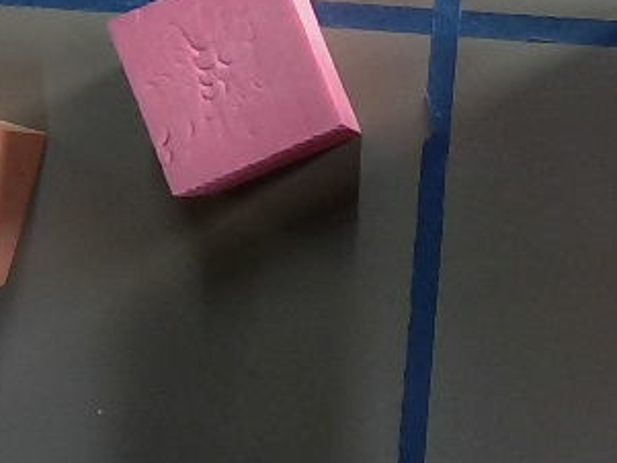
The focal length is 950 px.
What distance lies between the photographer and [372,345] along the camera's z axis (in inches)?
14.17

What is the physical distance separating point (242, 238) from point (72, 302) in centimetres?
7.0

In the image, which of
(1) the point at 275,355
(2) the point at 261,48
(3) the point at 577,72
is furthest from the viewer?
(1) the point at 275,355

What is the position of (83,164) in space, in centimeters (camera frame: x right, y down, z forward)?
(-8.6, -2.6, 37.3)

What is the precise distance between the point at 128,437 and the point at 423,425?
11.2 centimetres

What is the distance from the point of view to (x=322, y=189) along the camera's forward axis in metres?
0.360

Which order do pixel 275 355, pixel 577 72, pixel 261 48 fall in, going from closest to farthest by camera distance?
pixel 261 48, pixel 577 72, pixel 275 355

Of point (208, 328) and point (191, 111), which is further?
point (208, 328)

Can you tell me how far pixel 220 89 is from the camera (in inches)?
12.01

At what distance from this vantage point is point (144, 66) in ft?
1.011

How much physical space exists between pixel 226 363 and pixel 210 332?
0.043ft

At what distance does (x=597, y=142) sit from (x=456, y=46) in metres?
0.064

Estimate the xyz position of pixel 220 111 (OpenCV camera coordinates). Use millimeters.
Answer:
(-28, -39, 305)

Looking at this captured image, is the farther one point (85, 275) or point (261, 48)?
point (85, 275)

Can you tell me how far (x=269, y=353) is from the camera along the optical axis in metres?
0.366

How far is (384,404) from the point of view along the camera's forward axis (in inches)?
14.19

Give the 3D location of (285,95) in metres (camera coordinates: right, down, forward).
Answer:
(-0.007, -0.043, 0.302)

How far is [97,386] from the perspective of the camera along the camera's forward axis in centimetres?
37.7

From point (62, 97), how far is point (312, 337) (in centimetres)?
13.3

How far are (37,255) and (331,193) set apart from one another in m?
0.116

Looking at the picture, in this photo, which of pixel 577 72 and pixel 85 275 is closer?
pixel 577 72

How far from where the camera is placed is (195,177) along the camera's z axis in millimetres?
308

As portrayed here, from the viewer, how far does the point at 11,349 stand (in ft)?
1.252
